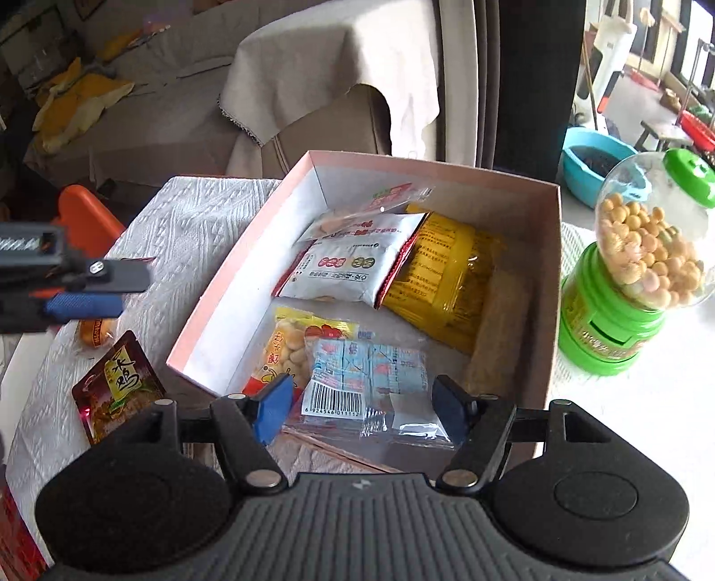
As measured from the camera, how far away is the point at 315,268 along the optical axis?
0.777 ft

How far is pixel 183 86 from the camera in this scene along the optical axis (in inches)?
38.89

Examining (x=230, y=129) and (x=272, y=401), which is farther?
(x=230, y=129)

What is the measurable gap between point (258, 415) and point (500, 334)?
0.15 meters

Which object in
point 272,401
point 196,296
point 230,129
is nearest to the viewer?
point 272,401

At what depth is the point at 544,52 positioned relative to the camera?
0.60 meters

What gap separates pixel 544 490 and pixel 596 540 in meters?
0.02

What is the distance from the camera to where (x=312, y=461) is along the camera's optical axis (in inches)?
7.64

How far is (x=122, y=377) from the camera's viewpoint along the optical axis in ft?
0.77

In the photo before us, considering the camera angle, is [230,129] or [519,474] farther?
[230,129]

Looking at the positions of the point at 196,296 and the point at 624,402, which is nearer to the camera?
the point at 624,402

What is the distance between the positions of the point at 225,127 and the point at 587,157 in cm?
124.2

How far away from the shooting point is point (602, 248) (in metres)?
0.14

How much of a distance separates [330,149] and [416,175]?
444 millimetres

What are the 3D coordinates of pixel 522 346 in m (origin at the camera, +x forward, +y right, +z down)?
(0.186, 0.099, 0.027)

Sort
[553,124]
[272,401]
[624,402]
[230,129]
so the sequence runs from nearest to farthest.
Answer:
[272,401] < [624,402] < [230,129] < [553,124]

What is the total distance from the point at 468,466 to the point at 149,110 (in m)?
1.46

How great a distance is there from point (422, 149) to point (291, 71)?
35.9 cm

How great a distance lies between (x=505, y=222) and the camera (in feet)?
0.74

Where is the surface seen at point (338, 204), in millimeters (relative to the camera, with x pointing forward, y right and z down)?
(280, -20, -84)

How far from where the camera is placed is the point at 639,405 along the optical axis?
0.17 m

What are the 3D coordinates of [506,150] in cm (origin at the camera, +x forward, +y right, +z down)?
(88.7, 45.0, -46.7)

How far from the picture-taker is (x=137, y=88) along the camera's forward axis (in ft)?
4.27
